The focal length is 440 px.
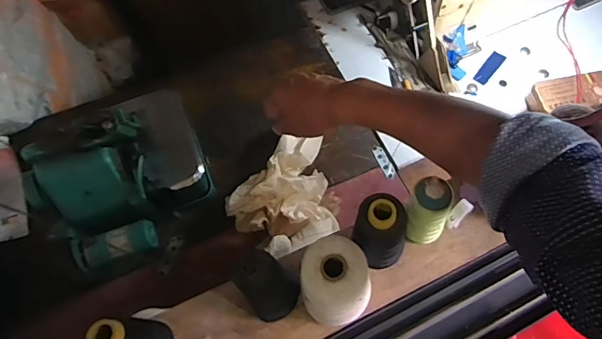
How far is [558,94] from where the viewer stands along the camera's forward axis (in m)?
0.783

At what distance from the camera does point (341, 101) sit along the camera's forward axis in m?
0.455

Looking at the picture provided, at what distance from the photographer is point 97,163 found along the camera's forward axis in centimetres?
65.3

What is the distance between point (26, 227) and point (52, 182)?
7.88 inches

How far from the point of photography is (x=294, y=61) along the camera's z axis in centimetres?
92.0

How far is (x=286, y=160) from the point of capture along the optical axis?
2.507 feet

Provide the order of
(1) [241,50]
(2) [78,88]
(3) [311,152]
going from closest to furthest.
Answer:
1. (3) [311,152]
2. (2) [78,88]
3. (1) [241,50]

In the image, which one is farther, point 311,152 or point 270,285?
point 311,152

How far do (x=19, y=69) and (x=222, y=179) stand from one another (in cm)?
42.1

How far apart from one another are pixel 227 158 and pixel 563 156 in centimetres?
60.8

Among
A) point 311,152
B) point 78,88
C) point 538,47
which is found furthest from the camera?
point 78,88

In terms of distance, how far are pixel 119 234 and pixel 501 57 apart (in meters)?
0.797

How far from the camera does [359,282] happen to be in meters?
0.388

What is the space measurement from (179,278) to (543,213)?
59.3 centimetres

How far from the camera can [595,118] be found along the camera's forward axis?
0.389 metres

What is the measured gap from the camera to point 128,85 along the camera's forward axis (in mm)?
1524

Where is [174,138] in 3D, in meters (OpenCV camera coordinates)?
(-0.203, -0.051, 0.743)

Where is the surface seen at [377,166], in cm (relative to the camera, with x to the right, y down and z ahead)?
(14.4, -0.7, 80.4)

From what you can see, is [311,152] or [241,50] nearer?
[311,152]

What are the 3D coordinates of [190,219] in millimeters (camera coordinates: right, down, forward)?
(-182, 83, 778)

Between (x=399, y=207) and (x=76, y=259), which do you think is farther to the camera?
(x=76, y=259)

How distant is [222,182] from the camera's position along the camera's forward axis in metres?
0.803

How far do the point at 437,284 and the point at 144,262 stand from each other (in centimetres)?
48.0
